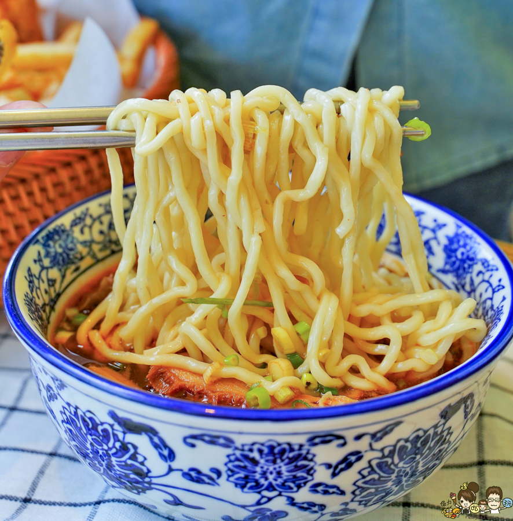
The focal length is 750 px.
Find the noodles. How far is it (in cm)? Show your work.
Pixel: (274, 245)
Opposite edges: (112, 175), (485, 331)
Size in the image = sqrt((485 - 112)^2 + (331 - 175)^2) = 404 px
True size ≈ 14.4 cm
Depth = focal length * true size / size in the image = 750 * 14.4 / 404 = 26.7 cm
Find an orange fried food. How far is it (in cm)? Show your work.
Pixel: (136, 50)
Opposite edges: (123, 83), (149, 18)
Size in the image = sqrt((149 - 123)^2 + (83 - 18)^2) = 70 px
True size ≈ 4.0 cm
Depth = focal length * true size / size in the image = 750 * 4.0 / 70 = 42.9 cm
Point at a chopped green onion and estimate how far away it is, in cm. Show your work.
Pixel: (226, 301)
Opposite edges: (181, 299), (274, 305)
Size in the image = sqrt((274 - 181)^2 + (305 - 299)^2) = 93 px
True size ≈ 3.3 cm
Depth = focal length * true size / size in the image = 750 * 3.3 / 93 = 26.6 cm
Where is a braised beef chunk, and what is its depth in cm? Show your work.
Pixel: (217, 389)
Opposite edges: (147, 379), (354, 400)
Size in the image = sqrt((354 - 147)^2 + (400 - 379)^2) = 208 px
True size ≈ 7.2 cm
Depth = focal length * true size / size in the image = 750 * 7.2 / 208 = 26.0 cm
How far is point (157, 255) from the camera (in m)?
0.284
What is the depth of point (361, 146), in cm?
25.5
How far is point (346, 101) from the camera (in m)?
0.259
